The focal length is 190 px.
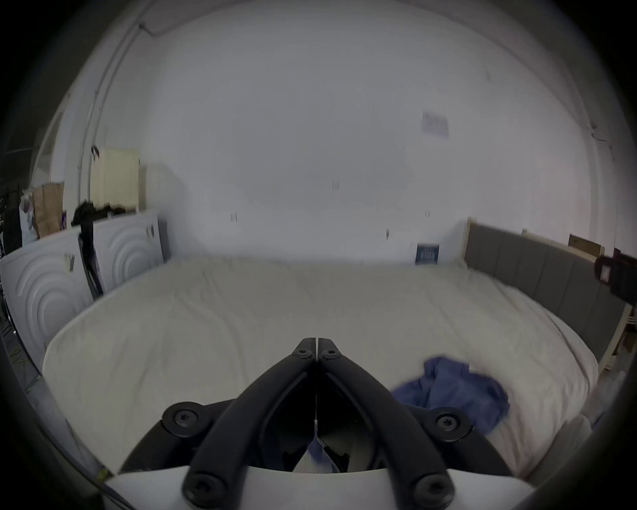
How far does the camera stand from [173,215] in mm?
1151

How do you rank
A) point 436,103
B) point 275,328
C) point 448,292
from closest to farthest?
1. point 275,328
2. point 448,292
3. point 436,103

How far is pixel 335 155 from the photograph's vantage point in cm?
102.7

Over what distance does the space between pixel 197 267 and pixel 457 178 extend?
169.2 centimetres

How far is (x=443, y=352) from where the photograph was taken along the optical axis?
386 millimetres

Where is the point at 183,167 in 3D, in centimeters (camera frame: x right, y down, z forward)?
(-95.9, -62.3, 105.4)

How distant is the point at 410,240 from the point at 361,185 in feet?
1.538

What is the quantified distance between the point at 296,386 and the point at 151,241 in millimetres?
1446

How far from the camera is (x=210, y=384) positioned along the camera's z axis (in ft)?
0.960

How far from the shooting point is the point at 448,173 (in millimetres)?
1012

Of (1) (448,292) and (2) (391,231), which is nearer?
(1) (448,292)

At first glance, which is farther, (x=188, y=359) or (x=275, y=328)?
(x=275, y=328)

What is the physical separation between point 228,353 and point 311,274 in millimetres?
556

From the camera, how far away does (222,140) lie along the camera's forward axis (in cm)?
100.7

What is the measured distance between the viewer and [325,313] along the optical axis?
57.9cm

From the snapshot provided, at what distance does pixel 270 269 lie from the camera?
3.071 feet

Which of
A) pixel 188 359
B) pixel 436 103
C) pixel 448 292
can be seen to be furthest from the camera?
pixel 436 103

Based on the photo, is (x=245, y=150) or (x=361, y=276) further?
(x=245, y=150)

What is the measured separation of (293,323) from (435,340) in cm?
40.7

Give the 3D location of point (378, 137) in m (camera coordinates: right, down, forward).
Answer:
(0.360, -0.706, 0.985)

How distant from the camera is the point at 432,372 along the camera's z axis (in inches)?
13.00

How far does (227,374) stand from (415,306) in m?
0.609

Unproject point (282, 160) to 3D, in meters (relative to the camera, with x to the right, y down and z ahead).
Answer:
(-0.216, -0.560, 1.044)
